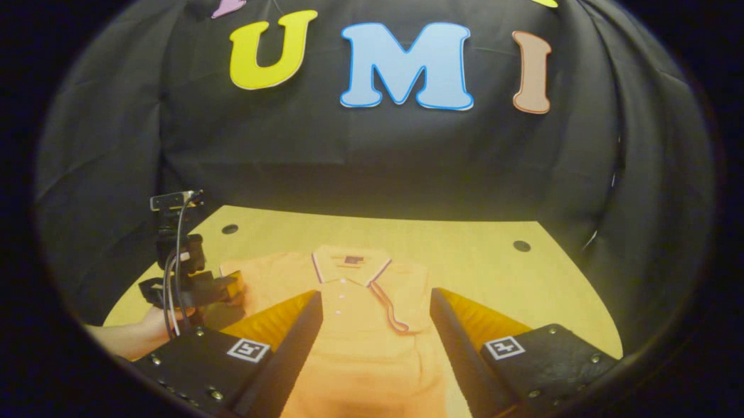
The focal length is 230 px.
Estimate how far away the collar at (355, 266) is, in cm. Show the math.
Real span ≈ 15.3 cm
Endpoints: (313, 263), (385, 269)
Apparent span = √((385 - 313)² + (269 - 263)²) = 72 px
Depth = focal length × real span / apparent span = 230 × 15.3 / 72 = 48.9 cm
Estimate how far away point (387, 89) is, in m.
0.544
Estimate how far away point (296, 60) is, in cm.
51.0
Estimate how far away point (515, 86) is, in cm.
48.4
